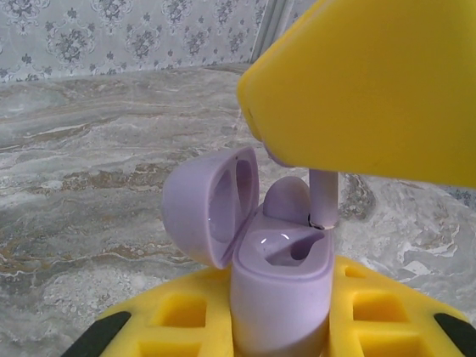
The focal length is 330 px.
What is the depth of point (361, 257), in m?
0.374
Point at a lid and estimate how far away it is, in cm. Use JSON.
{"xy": [210, 195], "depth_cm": 6.1}
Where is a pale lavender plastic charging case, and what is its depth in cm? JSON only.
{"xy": [282, 258], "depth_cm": 7.1}
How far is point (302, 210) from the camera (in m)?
0.082
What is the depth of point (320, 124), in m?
0.047
